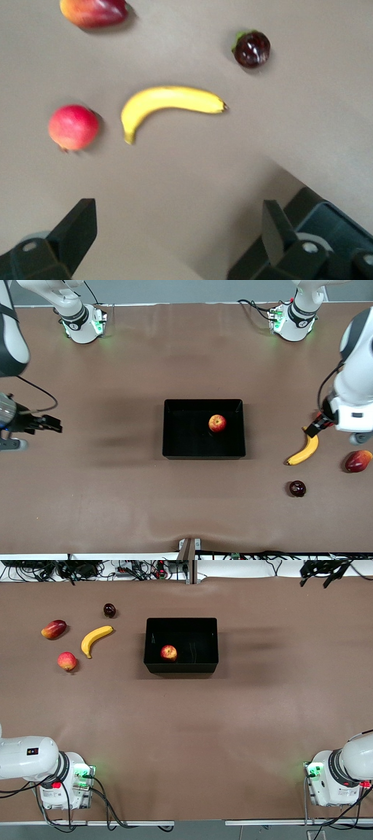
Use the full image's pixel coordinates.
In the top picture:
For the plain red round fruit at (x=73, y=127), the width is 8 cm.
